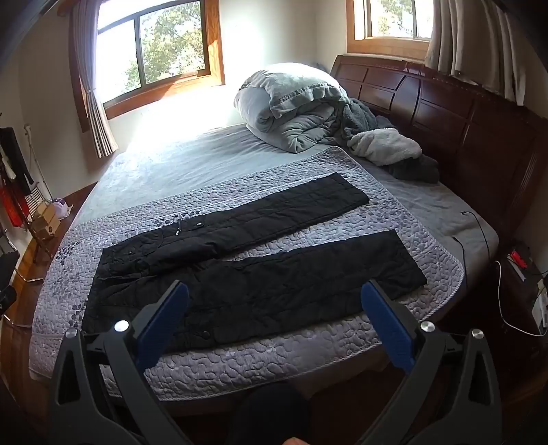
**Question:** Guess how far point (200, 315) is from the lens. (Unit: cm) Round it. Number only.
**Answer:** 42

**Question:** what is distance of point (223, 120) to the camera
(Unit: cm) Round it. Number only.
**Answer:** 197

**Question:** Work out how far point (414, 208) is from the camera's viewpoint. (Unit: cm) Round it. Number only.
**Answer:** 65

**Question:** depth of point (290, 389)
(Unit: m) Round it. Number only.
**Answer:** 0.33

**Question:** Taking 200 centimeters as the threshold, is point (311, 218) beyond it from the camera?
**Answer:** Nope.

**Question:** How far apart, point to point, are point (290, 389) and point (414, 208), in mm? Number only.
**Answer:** 704

